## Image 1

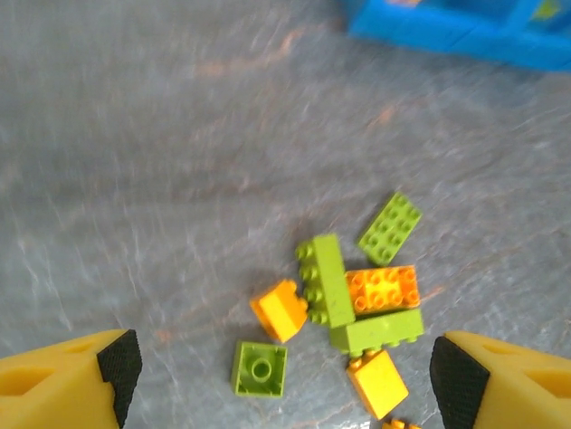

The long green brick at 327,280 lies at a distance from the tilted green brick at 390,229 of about 8.6 centimetres.
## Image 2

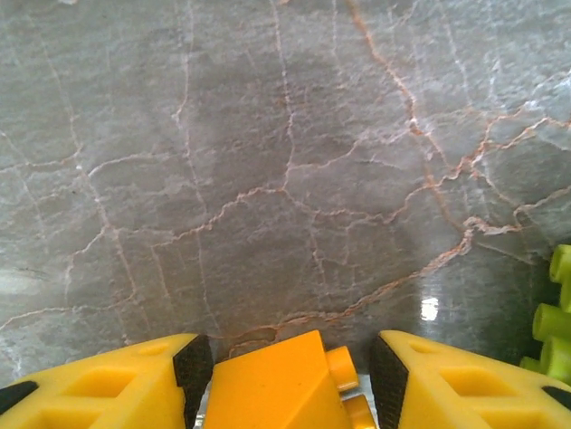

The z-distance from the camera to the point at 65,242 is 8.0 centimetres.
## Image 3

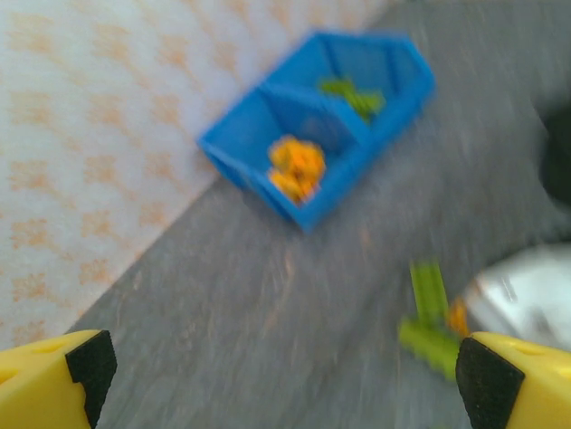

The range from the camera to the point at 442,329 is 37.1 centimetres.
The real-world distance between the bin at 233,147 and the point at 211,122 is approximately 7.6 centimetres.
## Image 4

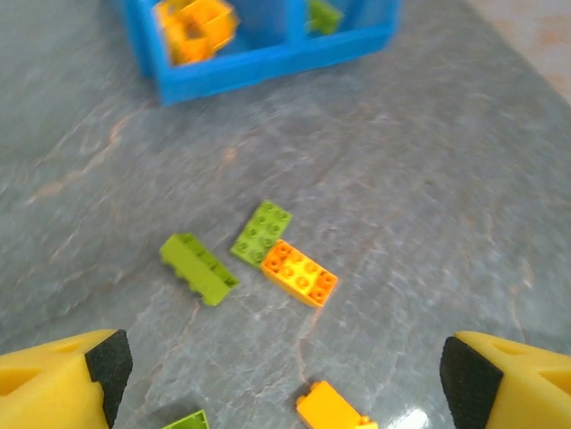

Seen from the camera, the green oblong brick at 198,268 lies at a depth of 28.0 centimetres.
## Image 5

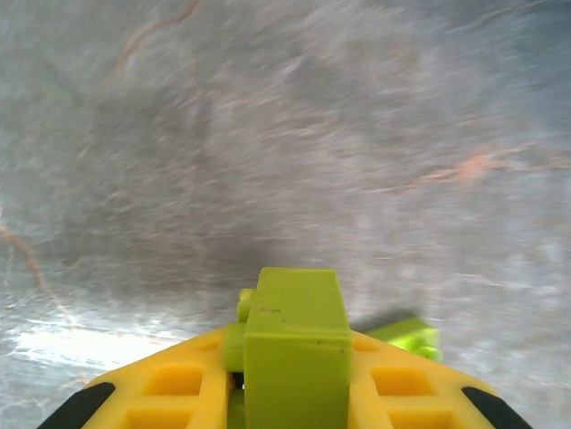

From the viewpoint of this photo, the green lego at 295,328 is 6.3 centimetres away.
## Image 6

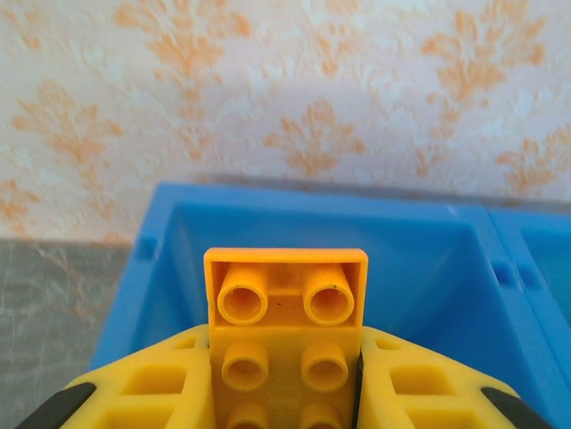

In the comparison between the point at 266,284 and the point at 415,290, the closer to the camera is the point at 266,284.
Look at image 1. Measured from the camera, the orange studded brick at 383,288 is 27.7 centimetres away.
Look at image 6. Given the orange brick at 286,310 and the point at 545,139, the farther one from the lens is the point at 545,139.
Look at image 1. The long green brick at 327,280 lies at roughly 24.9 centimetres from the camera.
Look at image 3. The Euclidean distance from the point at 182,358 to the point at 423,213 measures 38.1 centimetres.
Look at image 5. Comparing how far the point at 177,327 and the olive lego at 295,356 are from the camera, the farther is the point at 177,327.
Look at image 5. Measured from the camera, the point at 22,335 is 9.7 centimetres away.
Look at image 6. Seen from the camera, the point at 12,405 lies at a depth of 19.2 centimetres.
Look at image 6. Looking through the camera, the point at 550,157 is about 21.8 centimetres away.
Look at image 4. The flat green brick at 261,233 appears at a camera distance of 33.1 centimetres.
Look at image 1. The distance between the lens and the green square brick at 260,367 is 23.9 centimetres.
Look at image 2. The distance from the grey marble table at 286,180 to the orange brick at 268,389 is 4.6 centimetres.
